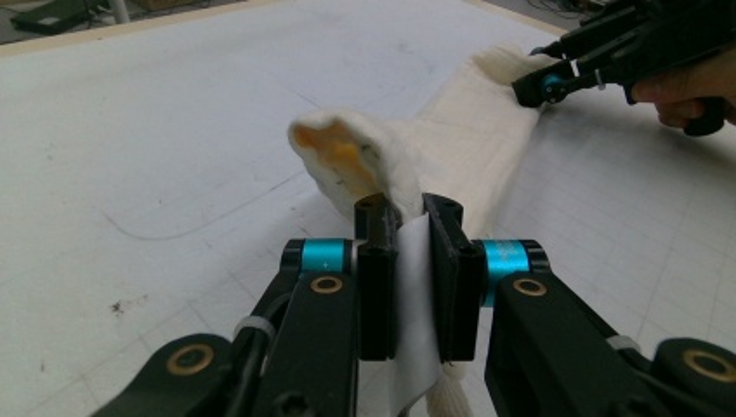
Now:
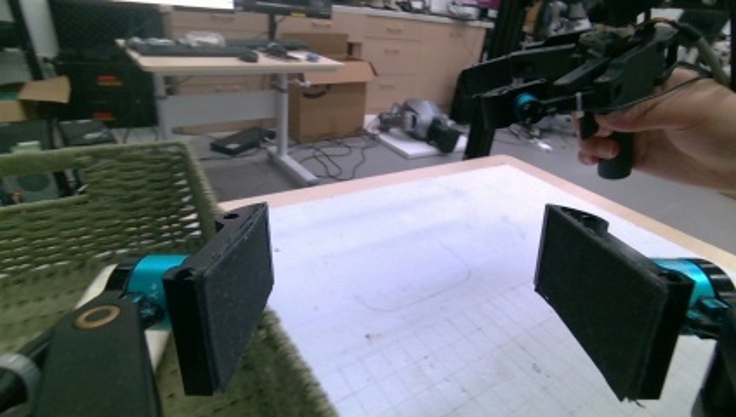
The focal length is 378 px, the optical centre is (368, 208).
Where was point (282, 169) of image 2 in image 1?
hidden
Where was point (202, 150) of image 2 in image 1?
[3, 30]
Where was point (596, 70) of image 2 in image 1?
moved
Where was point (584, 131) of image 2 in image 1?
moved
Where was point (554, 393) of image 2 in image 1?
hidden
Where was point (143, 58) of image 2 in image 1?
out of view
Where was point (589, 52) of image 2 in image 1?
moved
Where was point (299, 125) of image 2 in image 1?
out of view
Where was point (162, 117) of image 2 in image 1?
out of view
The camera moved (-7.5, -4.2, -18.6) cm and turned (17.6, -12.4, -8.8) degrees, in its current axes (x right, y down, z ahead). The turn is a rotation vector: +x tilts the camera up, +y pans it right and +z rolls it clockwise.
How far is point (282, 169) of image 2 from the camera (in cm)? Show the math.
Same point in image 1: hidden, so can't triangulate
Estimated depth ~ 217.9 cm
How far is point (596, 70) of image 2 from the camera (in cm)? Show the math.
Same point in image 1: it moved, so can't triangulate
Estimated depth ~ 23.2 cm
